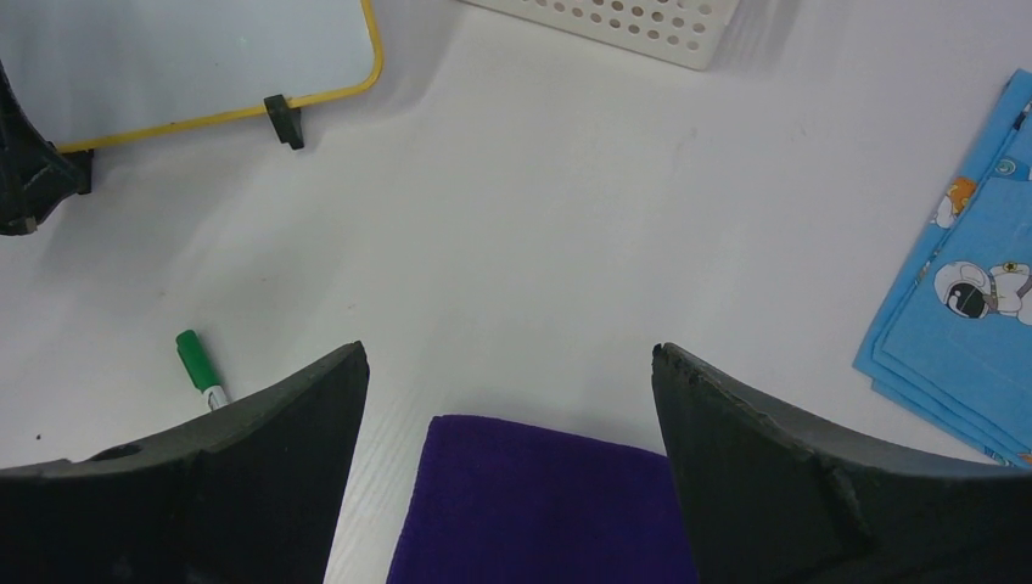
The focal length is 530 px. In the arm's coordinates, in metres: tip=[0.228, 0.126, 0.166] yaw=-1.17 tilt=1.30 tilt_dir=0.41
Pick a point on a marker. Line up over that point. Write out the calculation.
Marker: pixel (188, 341)
Where the gripper would land: (521, 433)
Gap right in the picture ≈ -0.202 m
Gap up in the picture ≈ 0.057 m
Picture right, in the arm's axes = (cos(yaw), sin(yaw)) = (cos(-1.17), sin(-1.17)) = (0.390, -0.921)
Picture up, in the arm's axes = (-sin(yaw), cos(yaw)) = (0.921, 0.390)
Move = gap right · picture right + gap up · picture up = -0.202 · (0.390, -0.921) + 0.057 · (0.921, 0.390) = (-0.026, 0.208) m
New position = tip + move = (0.228, 0.126) + (-0.026, 0.208) = (0.202, 0.334) m
Length of the move = √((-0.026)² + 0.208²) = 0.210 m
Already lined up (within 0.02 m)? 0.210 ≥ 0.02, so no
